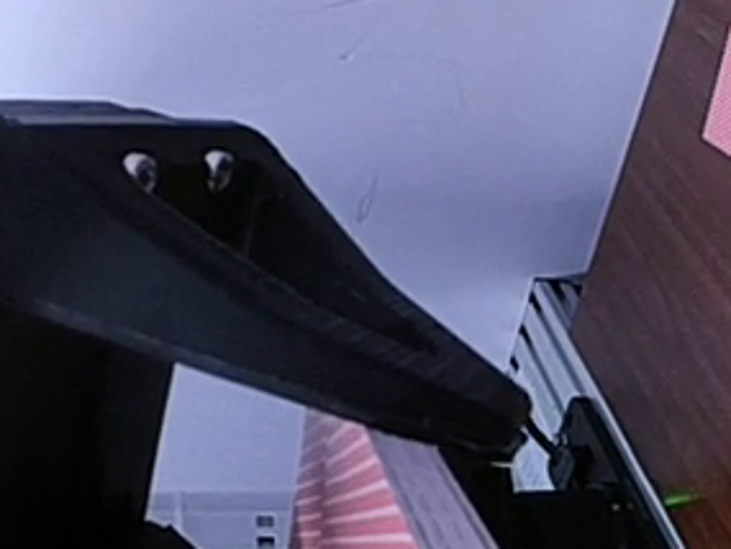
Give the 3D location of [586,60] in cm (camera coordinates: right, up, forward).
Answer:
(14.1, 14.3, 55.0)

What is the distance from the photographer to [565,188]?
0.61 metres

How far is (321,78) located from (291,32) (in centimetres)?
3.7

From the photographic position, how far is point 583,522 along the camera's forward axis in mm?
463

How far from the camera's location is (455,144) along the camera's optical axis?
0.58 metres

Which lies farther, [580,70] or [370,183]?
[370,183]

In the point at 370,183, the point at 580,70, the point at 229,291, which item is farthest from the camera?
the point at 370,183

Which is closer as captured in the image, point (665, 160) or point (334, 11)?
point (665, 160)

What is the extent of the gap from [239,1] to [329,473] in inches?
17.02

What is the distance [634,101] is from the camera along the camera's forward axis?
0.57m

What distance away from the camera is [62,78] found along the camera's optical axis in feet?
1.71

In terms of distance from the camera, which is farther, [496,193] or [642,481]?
[496,193]

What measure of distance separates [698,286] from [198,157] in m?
0.36

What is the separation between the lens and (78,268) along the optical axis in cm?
10.7

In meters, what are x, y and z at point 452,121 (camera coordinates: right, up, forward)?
(0.056, 0.101, 0.570)

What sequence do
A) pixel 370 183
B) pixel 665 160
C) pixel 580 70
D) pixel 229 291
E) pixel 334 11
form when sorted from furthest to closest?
1. pixel 370 183
2. pixel 580 70
3. pixel 334 11
4. pixel 665 160
5. pixel 229 291

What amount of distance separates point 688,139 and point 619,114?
0.13 meters

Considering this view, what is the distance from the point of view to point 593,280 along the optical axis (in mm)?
552

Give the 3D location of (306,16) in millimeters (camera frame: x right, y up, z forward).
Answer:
(-39, 158, 520)

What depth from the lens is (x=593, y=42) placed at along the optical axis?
541mm

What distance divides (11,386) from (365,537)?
0.06m

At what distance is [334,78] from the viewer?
54.4 cm

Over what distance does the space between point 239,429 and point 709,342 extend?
1.268ft
